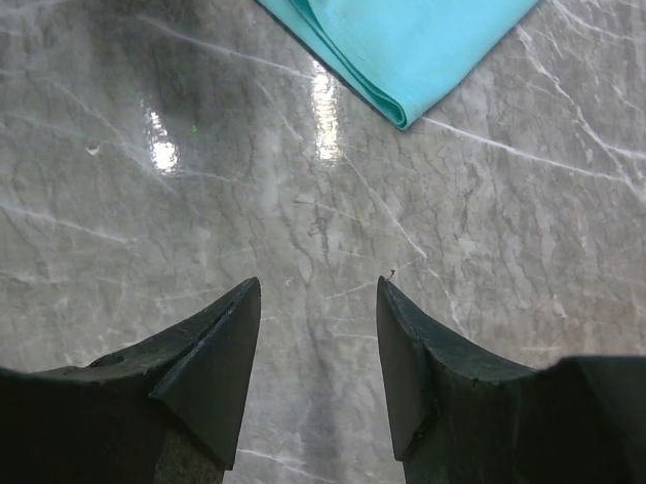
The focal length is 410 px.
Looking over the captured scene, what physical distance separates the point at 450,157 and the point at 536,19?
0.112m

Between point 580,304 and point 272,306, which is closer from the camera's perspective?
point 272,306

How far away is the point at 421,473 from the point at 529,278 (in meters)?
0.216

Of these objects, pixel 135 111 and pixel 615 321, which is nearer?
pixel 135 111

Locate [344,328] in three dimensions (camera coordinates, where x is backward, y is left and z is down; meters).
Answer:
(-0.249, -0.013, 0.053)

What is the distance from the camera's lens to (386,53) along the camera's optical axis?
248 mm

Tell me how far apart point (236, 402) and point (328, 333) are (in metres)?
0.137

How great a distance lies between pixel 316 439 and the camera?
24.7 centimetres

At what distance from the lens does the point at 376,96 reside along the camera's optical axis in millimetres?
248

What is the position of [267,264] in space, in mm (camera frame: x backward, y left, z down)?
(-244, 33, 13)

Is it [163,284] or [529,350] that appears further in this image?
[529,350]

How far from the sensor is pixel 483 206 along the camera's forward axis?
0.848ft

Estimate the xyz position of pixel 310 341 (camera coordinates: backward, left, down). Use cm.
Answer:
(-24.6, 0.7, 6.1)

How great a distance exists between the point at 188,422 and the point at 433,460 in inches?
1.81

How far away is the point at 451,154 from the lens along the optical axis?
0.256 metres

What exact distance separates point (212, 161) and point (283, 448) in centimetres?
17.8

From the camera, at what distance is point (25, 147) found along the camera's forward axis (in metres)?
0.230

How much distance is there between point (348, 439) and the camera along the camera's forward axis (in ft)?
0.816

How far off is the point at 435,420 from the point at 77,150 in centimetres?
24.5

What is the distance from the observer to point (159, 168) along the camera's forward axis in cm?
23.7

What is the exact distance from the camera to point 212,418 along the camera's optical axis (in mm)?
92
